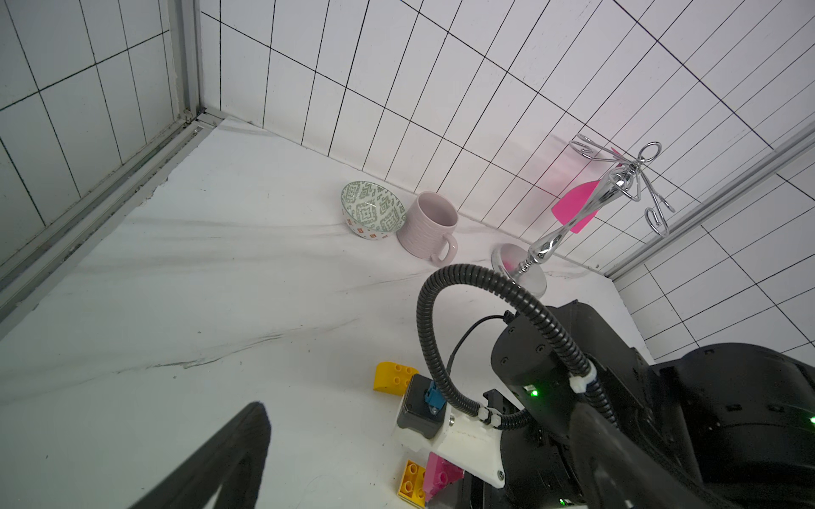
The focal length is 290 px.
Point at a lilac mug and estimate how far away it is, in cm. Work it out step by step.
Pixel: (425, 232)
Edge pixels: (419, 257), (448, 200)
Size in the image = √((448 − 419)² + (257 − 200)²) = 64 px
Real size ≈ 11.7 cm
Distance from the camera = focal length × real size / size in the image = 290 × 11.7 / 64 = 53.0 cm
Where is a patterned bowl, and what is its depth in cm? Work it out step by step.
Pixel: (375, 214)
Edge pixels: (351, 182), (389, 234)
Size in the image = √((389 − 351)² + (234 − 182)²) = 64 px
Real size ≈ 10.8 cm
Distance from the camera = focal length × real size / size in the image = 290 × 10.8 / 64 = 48.9 cm
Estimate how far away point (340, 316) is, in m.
0.403
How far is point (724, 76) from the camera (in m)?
0.553
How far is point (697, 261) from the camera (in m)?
0.760
